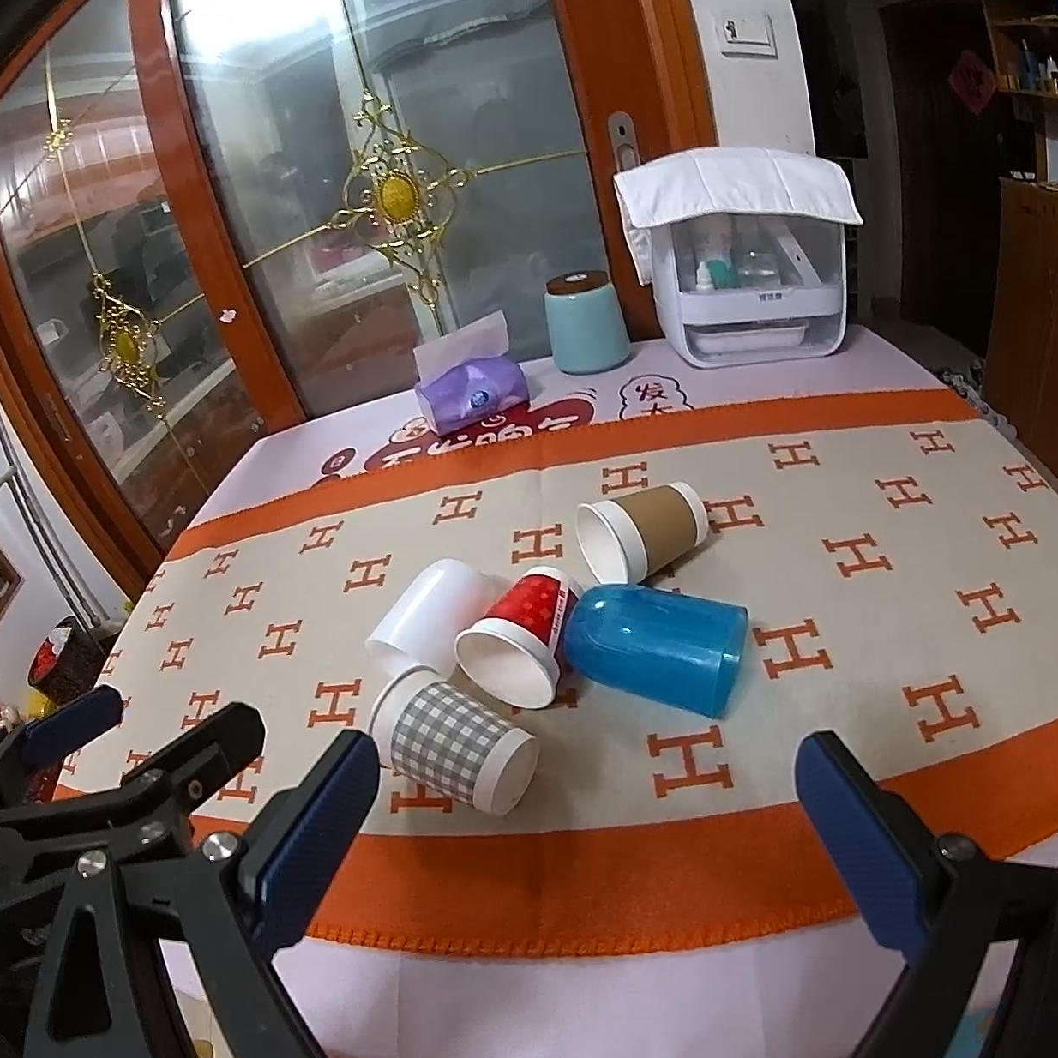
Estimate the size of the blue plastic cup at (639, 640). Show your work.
Actual size ≈ 10.9 cm
Edge pixels: (567, 622), (739, 665)
Size in pixels = sqrt((739 - 567)^2 + (665 - 622)^2) = 177 px
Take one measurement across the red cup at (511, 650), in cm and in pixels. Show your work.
Actual size ≈ 9.5 cm
Edge pixels: (496, 697), (538, 566)
Size in pixels = sqrt((538 - 496)^2 + (697 - 566)^2) = 138 px
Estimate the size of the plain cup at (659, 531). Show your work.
Actual size ≈ 10.3 cm
Edge pixels: (582, 550), (708, 519)
Size in pixels = sqrt((708 - 582)^2 + (550 - 519)^2) = 130 px
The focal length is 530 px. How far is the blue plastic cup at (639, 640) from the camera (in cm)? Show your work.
Depth = focal length * actual size / size in pixels = 530 * 10.9 / 177 = 32.6 cm
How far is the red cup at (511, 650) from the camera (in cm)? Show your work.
Depth = focal length * actual size / size in pixels = 530 * 9.5 / 138 = 36.5 cm
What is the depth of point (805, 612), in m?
0.362
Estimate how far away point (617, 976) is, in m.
0.220
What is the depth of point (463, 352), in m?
0.623
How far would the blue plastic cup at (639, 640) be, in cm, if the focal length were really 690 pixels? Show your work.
Depth = focal length * actual size / size in pixels = 690 * 10.9 / 177 = 42.5 cm
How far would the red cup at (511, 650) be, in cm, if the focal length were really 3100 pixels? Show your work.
Depth = focal length * actual size / size in pixels = 3100 * 9.5 / 138 = 213.4 cm
